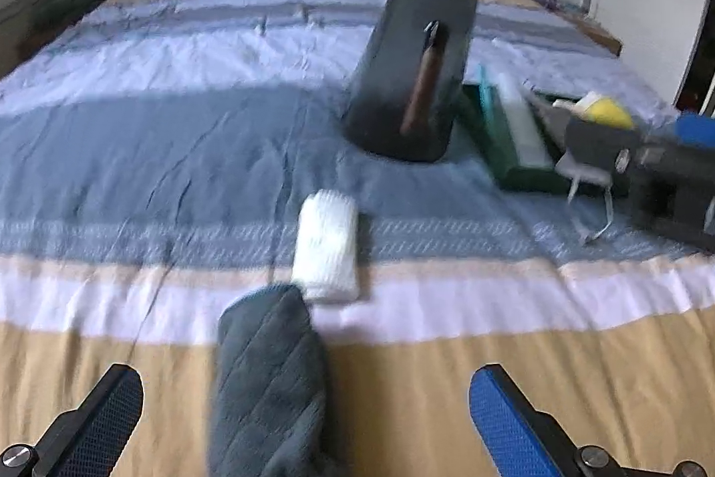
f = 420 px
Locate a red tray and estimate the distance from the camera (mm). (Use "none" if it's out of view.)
none
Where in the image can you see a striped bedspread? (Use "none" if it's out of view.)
98,152
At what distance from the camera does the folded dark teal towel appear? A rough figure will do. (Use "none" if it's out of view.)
207 millimeters
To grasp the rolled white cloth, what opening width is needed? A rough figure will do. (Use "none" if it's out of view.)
48 millimeters
